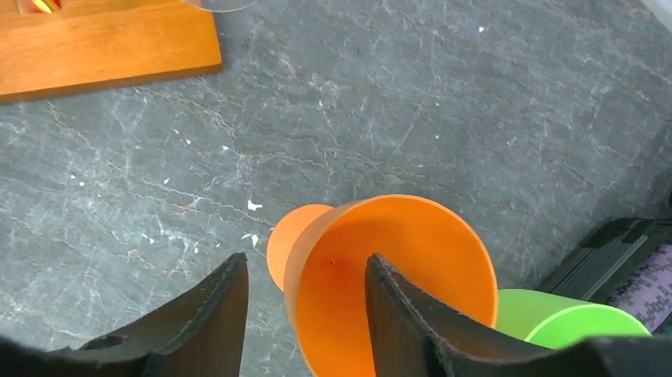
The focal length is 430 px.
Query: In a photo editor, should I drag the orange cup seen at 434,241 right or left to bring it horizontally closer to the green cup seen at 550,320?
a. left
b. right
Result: b
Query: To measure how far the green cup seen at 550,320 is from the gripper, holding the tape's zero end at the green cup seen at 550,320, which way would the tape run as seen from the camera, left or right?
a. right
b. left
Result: b
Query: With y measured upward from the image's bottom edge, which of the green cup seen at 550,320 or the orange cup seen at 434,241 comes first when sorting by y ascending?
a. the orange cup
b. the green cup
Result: b
